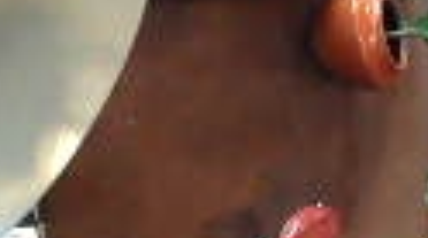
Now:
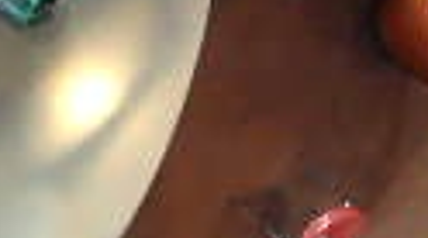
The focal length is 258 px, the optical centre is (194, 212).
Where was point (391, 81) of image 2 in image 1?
[337, 98]
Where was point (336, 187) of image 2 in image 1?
[307, 205]
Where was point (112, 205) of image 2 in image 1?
[89, 95]
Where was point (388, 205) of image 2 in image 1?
[363, 219]
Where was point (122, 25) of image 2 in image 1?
out of view
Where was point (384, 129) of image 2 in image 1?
[341, 144]
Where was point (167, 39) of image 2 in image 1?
out of view
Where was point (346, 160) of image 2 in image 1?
[311, 177]
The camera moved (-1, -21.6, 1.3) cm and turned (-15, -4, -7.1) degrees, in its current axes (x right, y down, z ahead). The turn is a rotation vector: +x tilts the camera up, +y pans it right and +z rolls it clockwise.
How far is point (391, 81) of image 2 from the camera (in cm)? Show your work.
Same point in image 1: (337, 98)
Lens distortion: too large to triangulate
Depth ≈ 125.3 cm
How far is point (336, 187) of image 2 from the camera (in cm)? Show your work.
Same point in image 1: (307, 205)
Lens distortion: too large to triangulate
Depth ≈ 157.4 cm
